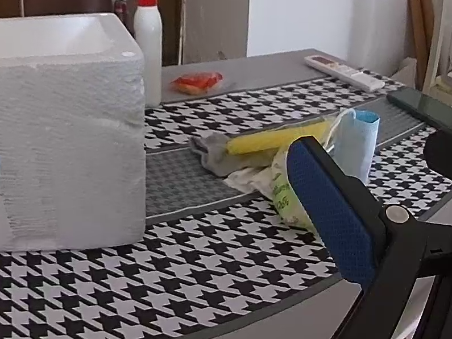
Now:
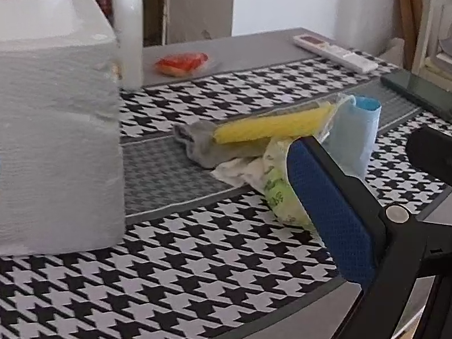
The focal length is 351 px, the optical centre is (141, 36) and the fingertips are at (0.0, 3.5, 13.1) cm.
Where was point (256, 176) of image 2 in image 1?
[265, 183]
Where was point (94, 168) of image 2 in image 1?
[122, 168]
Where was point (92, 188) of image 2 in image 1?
[119, 188]
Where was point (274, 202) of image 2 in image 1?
[280, 205]
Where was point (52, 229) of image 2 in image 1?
[80, 225]
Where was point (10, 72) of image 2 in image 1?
[53, 83]
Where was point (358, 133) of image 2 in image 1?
[359, 144]
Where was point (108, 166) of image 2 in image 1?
[134, 167]
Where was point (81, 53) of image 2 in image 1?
[114, 68]
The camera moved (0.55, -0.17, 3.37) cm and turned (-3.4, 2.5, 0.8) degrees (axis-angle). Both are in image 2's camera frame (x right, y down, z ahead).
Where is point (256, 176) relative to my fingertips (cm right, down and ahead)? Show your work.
Same point in image 1: (265, 183)
Lens distortion: too large to triangulate
Depth by eye ≈ 27.8 cm
Right of the camera ≈ 10.1 cm
Down from the camera ≈ 12.2 cm
From the fingertips = (right, down, depth) - fingertips = (10.1, 12.2, 27.8) - (0.0, 3.5, 13.1) = (10.1, 8.7, 14.7) cm
Between the fingers? no
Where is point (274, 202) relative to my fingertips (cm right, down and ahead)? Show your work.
Same point in image 1: (280, 205)
Lens distortion: too large to triangulate
Depth by eye ≈ 23.8 cm
Right of the camera ≈ 10.4 cm
Down from the camera ≈ 12.9 cm
From the fingertips = (right, down, depth) - fingertips = (10.4, 12.9, 23.8) - (0.0, 3.5, 13.1) = (10.4, 9.4, 10.7) cm
Between the fingers? no
